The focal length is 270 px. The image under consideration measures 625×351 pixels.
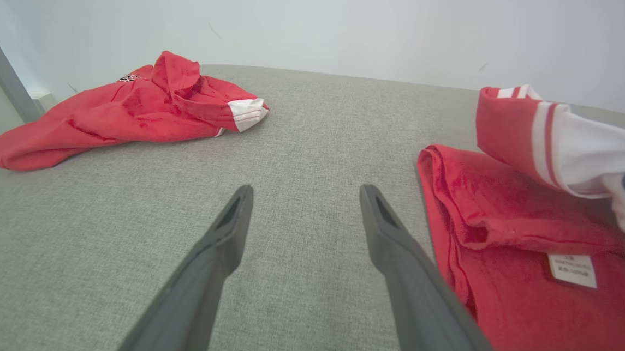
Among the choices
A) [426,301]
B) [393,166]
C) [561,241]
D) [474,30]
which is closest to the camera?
[426,301]

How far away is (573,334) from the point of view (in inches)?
5.28

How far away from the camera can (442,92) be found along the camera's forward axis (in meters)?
0.373

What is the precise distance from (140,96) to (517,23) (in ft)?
2.114

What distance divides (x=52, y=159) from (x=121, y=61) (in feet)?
1.820

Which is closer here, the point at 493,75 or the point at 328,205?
the point at 328,205

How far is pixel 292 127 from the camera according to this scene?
273 mm

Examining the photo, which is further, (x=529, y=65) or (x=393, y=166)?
(x=529, y=65)

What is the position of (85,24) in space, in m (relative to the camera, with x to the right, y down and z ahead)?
(-0.542, -0.364, 0.601)

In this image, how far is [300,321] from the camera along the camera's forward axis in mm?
142

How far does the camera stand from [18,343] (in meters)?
0.123

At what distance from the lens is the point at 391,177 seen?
22.1 centimetres

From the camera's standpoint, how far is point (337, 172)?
0.224 meters

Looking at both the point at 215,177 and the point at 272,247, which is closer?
the point at 272,247

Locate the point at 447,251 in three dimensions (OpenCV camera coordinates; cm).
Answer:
(8.6, 4.9, 16.9)

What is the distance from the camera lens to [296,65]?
0.597 m

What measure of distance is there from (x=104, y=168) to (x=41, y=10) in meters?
0.723

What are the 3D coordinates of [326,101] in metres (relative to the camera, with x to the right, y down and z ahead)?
(0.017, -0.089, 0.325)

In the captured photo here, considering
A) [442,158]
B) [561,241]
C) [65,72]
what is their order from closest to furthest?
[561,241], [442,158], [65,72]

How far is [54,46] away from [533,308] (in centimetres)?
102.4

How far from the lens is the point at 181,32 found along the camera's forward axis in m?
0.589

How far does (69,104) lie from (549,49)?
799mm

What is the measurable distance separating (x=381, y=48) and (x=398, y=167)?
1.387ft
